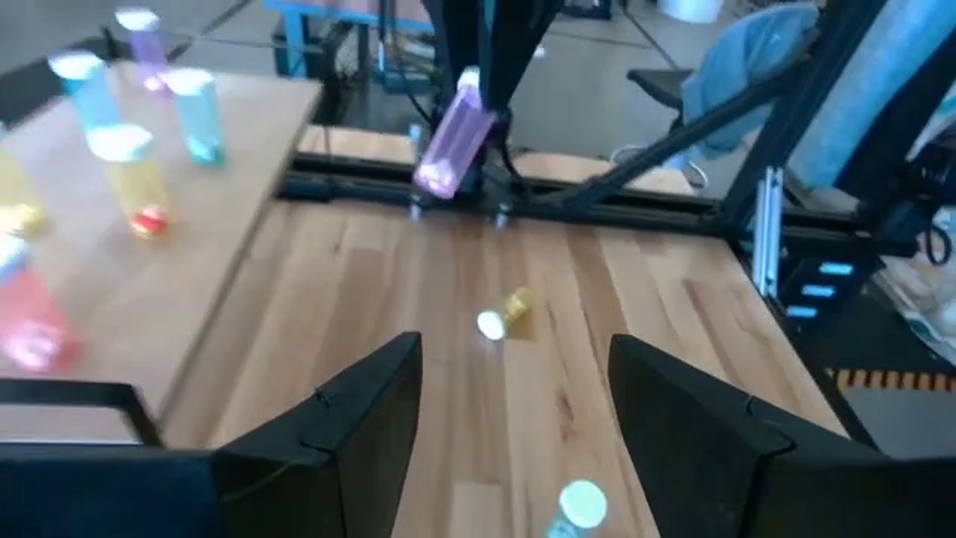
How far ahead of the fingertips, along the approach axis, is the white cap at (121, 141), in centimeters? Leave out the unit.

17.0

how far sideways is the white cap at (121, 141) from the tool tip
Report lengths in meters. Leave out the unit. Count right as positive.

-0.205

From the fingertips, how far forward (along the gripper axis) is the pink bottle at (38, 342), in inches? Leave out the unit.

3.7

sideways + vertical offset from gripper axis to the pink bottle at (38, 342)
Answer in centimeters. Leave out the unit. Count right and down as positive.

-20.9, 4.7

